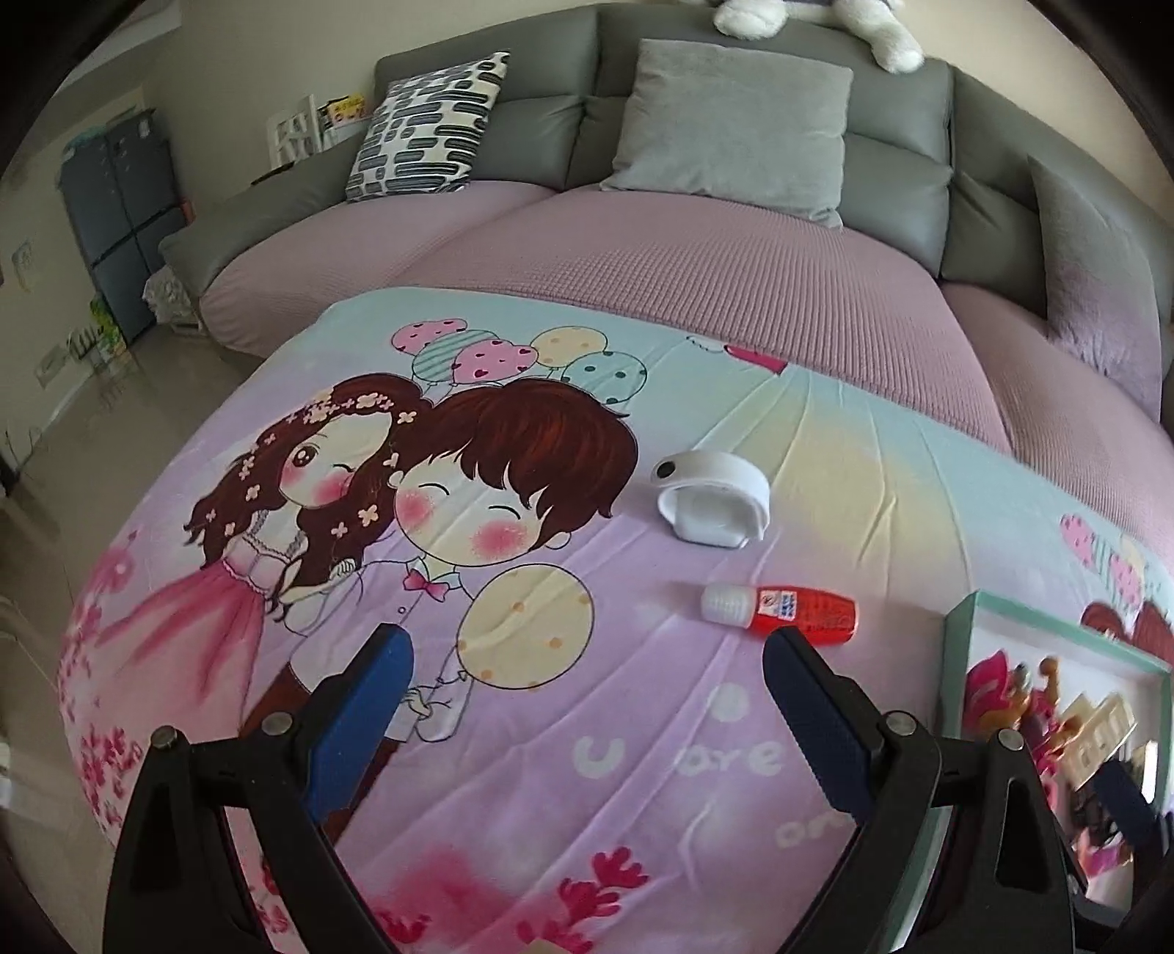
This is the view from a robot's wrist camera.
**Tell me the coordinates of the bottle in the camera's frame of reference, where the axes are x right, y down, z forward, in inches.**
[4.3, 2.0, 7.1]

